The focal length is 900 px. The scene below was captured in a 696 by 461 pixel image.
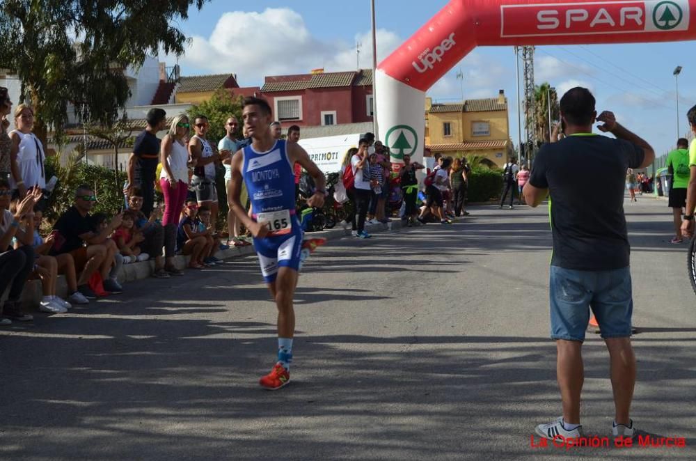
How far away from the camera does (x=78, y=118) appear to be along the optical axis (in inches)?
847

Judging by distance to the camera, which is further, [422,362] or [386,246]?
[386,246]

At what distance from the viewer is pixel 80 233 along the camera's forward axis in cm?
937

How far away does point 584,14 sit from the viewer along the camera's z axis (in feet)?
66.9

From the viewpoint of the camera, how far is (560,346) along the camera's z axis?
4.55 metres

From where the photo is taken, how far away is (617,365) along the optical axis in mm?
4527

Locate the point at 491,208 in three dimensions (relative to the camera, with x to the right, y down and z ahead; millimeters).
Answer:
(5355, -817, 33438)

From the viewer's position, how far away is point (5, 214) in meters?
7.97

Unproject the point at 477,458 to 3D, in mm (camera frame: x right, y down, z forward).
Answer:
(612, 1080, 4254)

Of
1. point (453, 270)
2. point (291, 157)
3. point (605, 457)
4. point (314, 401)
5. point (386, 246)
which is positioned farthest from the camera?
point (386, 246)

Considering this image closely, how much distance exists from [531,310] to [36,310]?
4.79 meters

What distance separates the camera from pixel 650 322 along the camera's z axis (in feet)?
25.3

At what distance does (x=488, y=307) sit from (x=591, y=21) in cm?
1367

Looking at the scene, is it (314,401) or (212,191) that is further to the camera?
(212,191)

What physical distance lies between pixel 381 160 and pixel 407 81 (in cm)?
511

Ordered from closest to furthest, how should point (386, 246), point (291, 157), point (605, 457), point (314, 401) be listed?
point (605, 457), point (314, 401), point (291, 157), point (386, 246)

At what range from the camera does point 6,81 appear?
55750 millimetres

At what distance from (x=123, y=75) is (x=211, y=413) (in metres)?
17.9

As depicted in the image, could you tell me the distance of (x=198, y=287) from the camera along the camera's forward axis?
1027cm

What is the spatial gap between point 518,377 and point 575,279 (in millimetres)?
1473

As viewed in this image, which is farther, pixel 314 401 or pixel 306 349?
pixel 306 349

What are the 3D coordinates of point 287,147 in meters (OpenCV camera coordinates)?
(-0.42, -0.58, 6.31)

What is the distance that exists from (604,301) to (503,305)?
4.26 m
